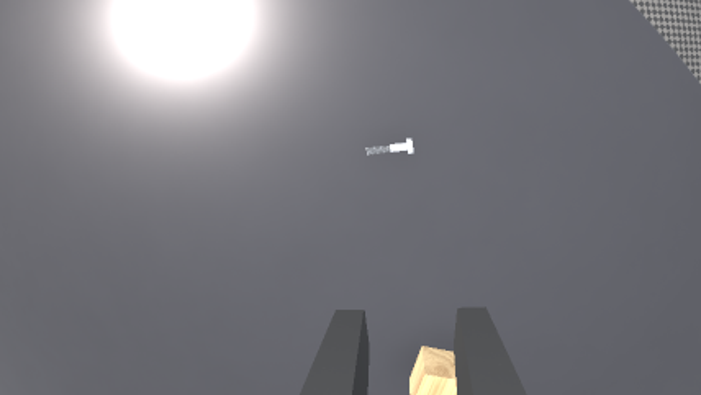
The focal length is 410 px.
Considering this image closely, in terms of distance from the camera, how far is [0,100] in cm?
32.8

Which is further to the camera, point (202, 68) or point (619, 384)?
point (619, 384)

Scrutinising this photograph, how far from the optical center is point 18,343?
420mm

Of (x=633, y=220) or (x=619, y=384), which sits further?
(x=619, y=384)

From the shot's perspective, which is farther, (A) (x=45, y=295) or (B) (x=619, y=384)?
(A) (x=45, y=295)

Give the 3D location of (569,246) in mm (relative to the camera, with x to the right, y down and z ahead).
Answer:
(184, 40, 312)

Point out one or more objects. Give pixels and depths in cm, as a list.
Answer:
- block (434, 382): 31.1 cm
- bolt (392, 148): 29.7 cm

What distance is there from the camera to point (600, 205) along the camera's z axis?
0.299m

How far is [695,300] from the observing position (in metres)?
0.311

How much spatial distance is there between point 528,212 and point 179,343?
353 millimetres

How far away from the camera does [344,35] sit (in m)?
0.287

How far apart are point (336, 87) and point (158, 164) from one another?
6.48 inches

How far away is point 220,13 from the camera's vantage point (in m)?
0.290

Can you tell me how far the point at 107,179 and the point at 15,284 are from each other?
0.232m

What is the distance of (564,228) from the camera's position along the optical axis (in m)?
0.308

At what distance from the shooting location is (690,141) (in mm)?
273

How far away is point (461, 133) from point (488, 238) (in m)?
0.088

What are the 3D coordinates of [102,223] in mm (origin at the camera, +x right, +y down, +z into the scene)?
(-240, 20, 351)
